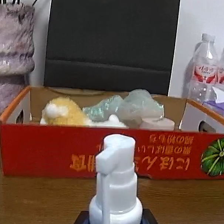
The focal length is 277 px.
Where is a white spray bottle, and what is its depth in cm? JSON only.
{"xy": [116, 214], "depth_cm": 12.3}
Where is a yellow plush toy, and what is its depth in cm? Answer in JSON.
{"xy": [62, 114], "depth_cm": 36.3}
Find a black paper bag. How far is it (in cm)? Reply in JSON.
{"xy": [113, 29], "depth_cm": 50.1}
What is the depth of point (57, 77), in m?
0.523
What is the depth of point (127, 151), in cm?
11.4
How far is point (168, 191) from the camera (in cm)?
33.5
